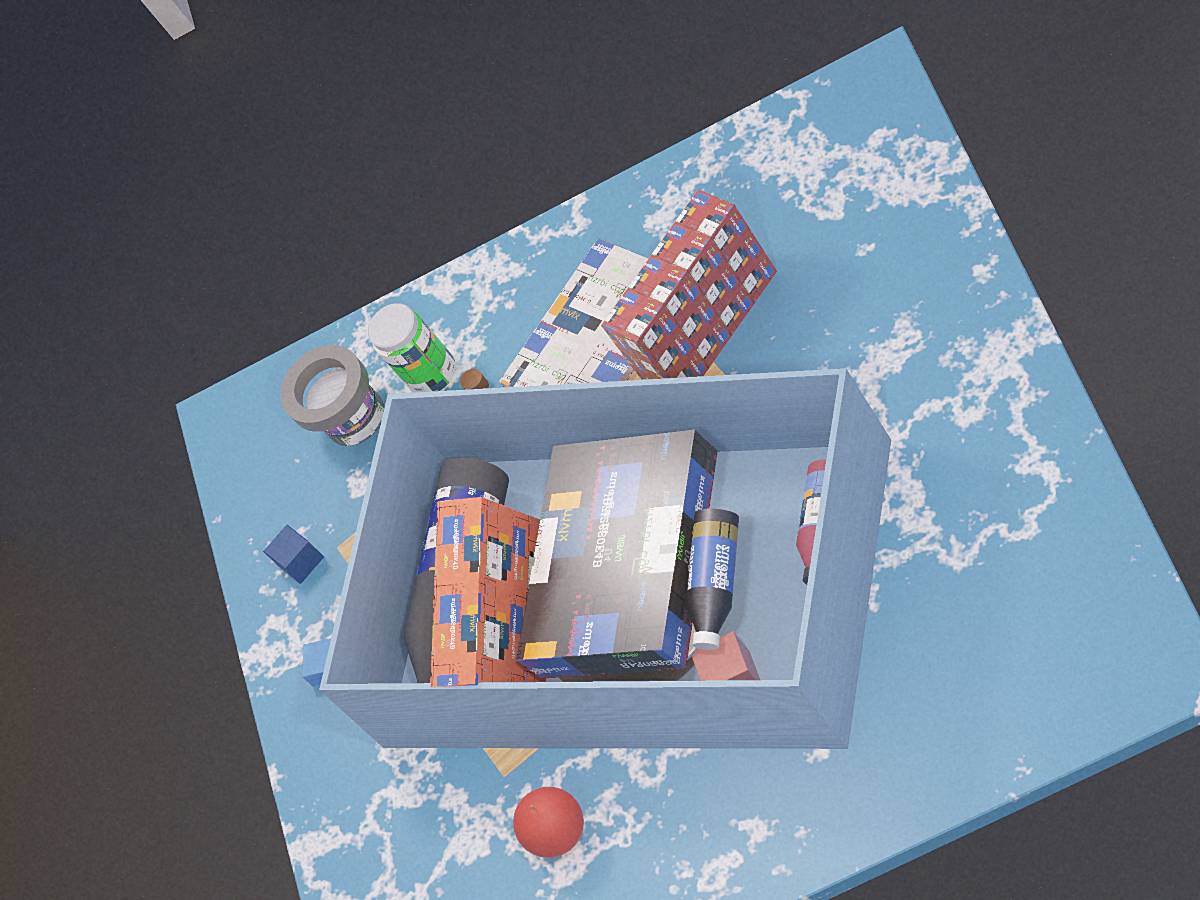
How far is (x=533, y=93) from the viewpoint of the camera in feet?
17.28

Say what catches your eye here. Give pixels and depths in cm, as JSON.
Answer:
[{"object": "cylinder", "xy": [473, 380], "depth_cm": 375.7}]

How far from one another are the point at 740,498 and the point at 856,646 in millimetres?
276

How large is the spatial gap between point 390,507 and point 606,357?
0.34 m

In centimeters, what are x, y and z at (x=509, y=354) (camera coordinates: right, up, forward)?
(-11.7, 12.4, 378.4)

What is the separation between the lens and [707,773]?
11.038 ft

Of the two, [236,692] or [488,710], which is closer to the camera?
[488,710]

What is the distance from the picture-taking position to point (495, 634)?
3.38m

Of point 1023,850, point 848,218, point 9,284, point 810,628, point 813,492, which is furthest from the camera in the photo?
point 9,284

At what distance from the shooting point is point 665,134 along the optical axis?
5.10 m

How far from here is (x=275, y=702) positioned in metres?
3.66

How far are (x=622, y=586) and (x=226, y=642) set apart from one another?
171.1 centimetres

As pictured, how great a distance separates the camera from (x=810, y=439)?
138.06 inches

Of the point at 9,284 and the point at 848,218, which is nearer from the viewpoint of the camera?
the point at 848,218

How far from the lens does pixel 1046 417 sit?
11.222ft

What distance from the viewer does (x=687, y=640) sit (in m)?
3.34

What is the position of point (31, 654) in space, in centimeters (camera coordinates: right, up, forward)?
(-98.9, -35.6, 508.1)

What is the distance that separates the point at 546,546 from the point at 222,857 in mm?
1489
